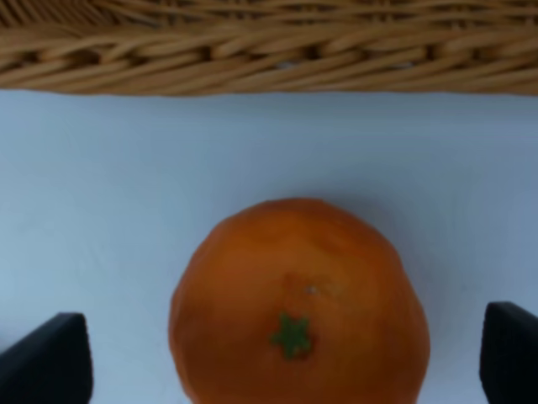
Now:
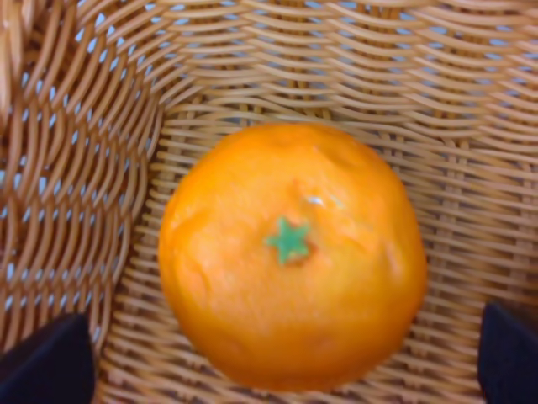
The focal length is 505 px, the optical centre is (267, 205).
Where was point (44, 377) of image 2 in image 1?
on the gripper
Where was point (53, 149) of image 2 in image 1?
out of view
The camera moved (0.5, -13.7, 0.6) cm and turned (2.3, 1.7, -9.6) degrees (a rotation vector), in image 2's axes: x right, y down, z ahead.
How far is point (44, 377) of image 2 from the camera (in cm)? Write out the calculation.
Same point in image 1: it moves with the camera, so can't triangulate
Estimated depth ≈ 9.7 cm
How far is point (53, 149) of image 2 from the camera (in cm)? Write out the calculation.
Same point in image 1: out of view, so can't triangulate
Estimated depth ≈ 15.0 cm
